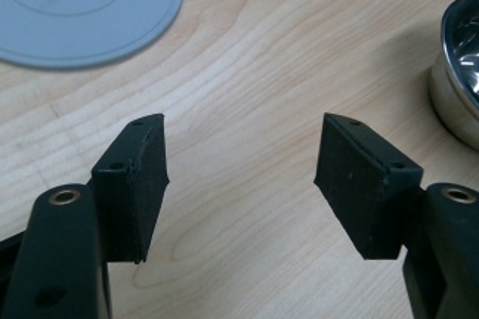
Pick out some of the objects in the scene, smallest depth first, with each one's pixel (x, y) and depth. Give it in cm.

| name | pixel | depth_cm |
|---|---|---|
| black plastic part | [129, 182] | 8.8 |
| black plastic part | [368, 183] | 9.3 |

